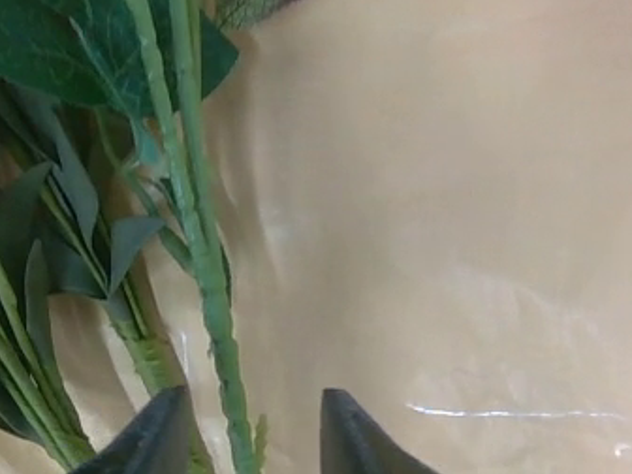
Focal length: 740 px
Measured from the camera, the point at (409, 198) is 174 mm away.
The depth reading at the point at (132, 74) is 152 mm.
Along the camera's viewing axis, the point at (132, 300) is 168 mm out.
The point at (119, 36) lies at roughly 152 mm from the camera.
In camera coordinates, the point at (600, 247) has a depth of 173 mm.
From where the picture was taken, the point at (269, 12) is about 172 mm away.
